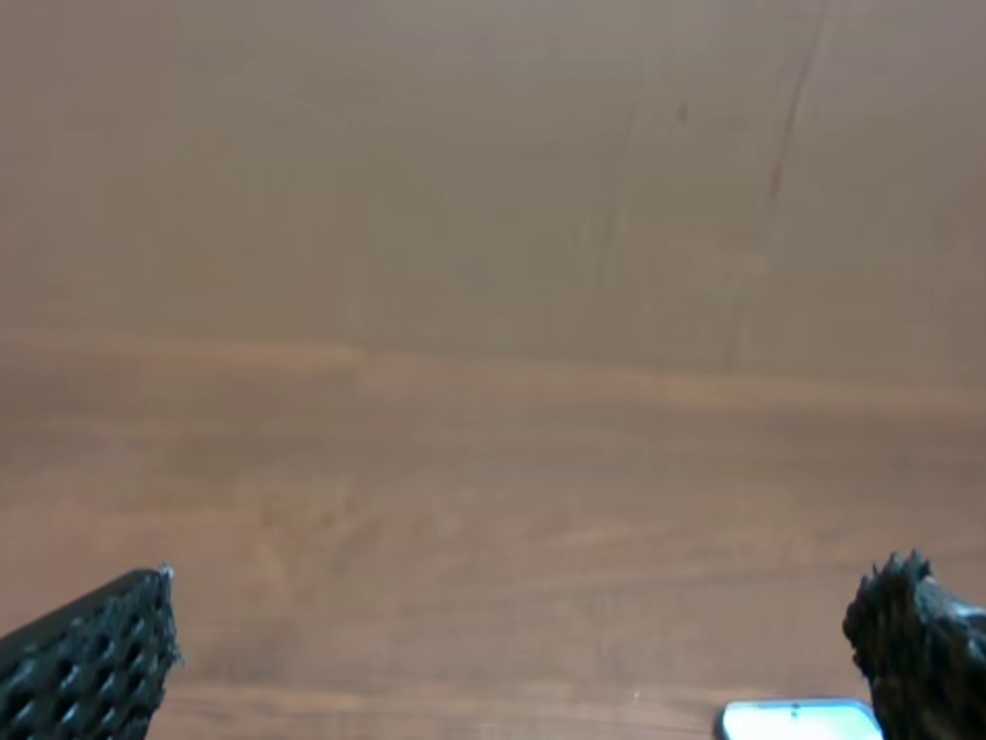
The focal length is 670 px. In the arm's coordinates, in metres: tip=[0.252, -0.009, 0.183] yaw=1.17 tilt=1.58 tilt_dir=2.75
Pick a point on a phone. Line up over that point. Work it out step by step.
Phone: at (826, 712)
Where the gripper would land: below the image
Gap right in the image ≈ 0.177 m
Gap up in the image ≈ 0.139 m
Image right, in the arm's axes = (cos(yaw), sin(yaw)) = (cos(1.17), sin(1.17)) = (0.390, 0.921)
Image up, in the arm's axes = (-sin(yaw), cos(yaw)) = (-0.921, 0.390)
Move = gap right × image right + gap up × image up = 0.177 × (0.390, 0.921) + 0.139 × (-0.921, 0.390) = (-0.059, 0.217) m
Target = tip + move = (0.252, -0.009) + (-0.059, 0.217) = (0.193, 0.208) m
Length of the move = √((-0.059)² + 0.217²) = 0.225 m
Lined up before the move (within 0.02 m)? 0.225 ≥ 0.02, so no
